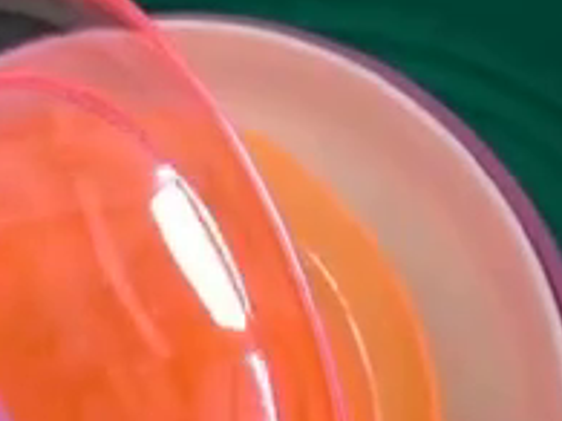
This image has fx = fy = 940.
> Is it the case that pixel (523, 61) is closer to the camera than pixel (476, 246)?
No.
> Compared with pixel (396, 232), is pixel (252, 4) closer to the camera?
No.
> What's the as-the-crow-flies distance from pixel (393, 36) to pixel (476, 246)?
6.1 cm.
